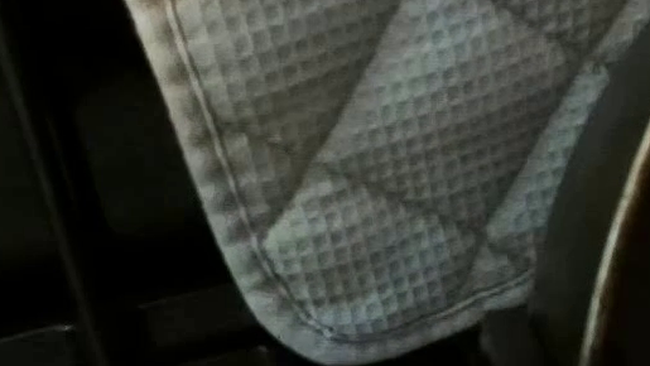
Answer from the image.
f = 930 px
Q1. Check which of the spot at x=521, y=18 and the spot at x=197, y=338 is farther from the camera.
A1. the spot at x=197, y=338

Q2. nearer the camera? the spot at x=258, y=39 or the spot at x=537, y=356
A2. the spot at x=537, y=356

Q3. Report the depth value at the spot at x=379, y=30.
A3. 215 mm

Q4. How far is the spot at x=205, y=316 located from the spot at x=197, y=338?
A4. 8 mm

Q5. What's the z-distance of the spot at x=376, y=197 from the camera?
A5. 230 mm

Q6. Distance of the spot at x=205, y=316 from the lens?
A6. 267 mm

